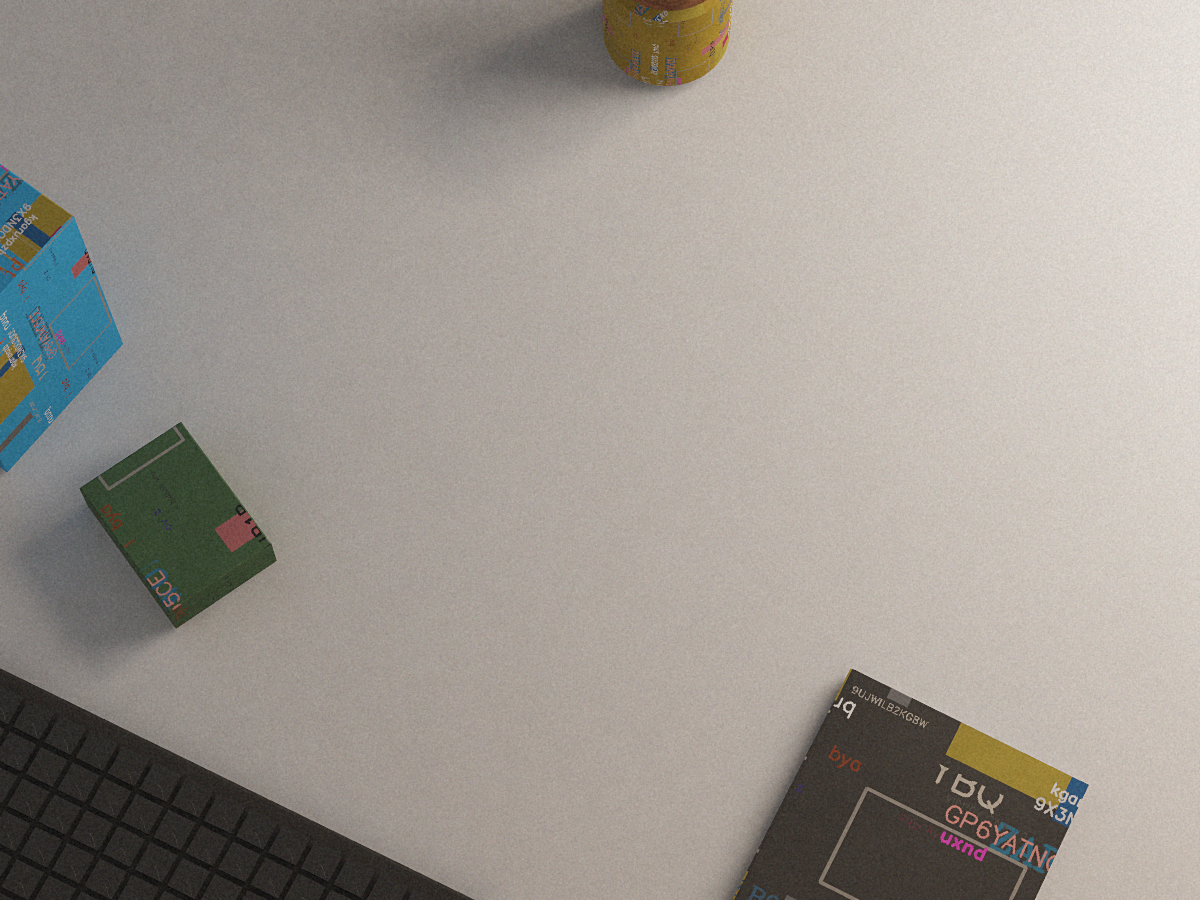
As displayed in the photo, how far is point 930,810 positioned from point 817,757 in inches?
2.53

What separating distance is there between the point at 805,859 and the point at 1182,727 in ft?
0.71

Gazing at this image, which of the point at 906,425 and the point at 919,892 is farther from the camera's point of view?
the point at 906,425

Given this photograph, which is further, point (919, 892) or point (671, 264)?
point (671, 264)

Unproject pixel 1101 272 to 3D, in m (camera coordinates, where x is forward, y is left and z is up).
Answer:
(1.590, -0.283, 0.100)

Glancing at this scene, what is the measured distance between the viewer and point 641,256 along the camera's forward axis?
1594mm

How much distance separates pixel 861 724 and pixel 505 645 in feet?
0.64

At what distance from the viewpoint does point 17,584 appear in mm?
1520

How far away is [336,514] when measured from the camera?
1.53 m

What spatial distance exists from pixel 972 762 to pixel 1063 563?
0.421 feet

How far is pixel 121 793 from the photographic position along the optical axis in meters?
1.46

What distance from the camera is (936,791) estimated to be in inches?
57.64

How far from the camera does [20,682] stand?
4.872 ft

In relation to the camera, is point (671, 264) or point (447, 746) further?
point (671, 264)

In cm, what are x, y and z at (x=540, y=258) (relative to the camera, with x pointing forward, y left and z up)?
(159.3, 3.4, 10.8)

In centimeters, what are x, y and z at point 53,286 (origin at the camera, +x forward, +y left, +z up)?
(145.5, 28.2, 8.4)

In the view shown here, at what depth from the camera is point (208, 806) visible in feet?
4.79

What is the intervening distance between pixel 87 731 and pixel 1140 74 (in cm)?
70.6

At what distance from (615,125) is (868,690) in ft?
1.21

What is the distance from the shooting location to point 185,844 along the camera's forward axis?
4.765 ft

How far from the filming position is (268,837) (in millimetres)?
1450
